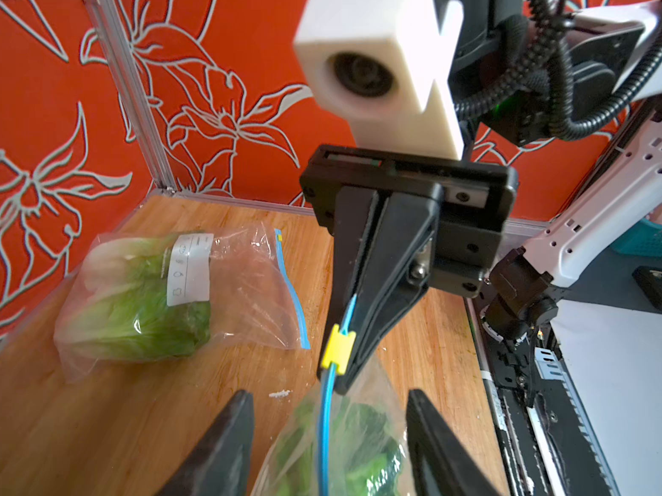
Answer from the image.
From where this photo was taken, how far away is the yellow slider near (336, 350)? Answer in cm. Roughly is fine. approximately 11 centimetres
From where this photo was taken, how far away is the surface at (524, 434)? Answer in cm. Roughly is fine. approximately 38 centimetres
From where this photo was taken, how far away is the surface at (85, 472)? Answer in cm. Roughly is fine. approximately 33 centimetres
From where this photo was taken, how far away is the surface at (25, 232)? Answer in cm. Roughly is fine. approximately 46 centimetres
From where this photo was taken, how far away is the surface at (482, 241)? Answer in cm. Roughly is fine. approximately 14 centimetres
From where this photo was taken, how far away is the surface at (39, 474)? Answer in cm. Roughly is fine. approximately 33 centimetres
